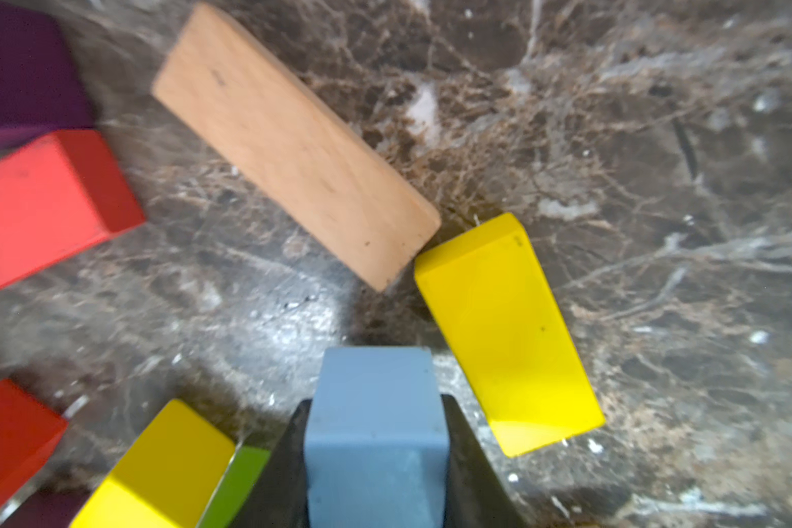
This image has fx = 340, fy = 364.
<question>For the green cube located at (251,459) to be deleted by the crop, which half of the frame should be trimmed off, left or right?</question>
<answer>Left.</answer>
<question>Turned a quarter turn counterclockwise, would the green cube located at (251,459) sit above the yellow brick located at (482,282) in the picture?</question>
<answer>No.</answer>
